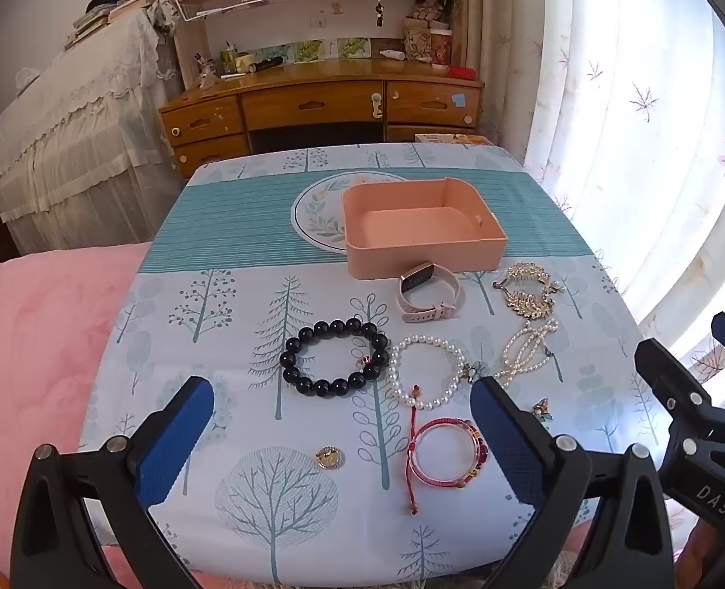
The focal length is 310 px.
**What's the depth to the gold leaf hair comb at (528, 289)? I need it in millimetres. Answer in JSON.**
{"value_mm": 346}

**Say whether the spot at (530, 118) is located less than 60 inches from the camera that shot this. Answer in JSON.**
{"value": true}

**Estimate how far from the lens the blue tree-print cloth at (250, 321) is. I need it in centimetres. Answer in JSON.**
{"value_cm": 32.7}

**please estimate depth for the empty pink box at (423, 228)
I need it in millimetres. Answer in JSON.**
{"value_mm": 416}

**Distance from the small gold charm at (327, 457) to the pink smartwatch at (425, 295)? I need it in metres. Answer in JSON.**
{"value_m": 0.202}

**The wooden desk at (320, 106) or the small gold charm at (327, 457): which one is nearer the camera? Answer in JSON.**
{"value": "small gold charm"}

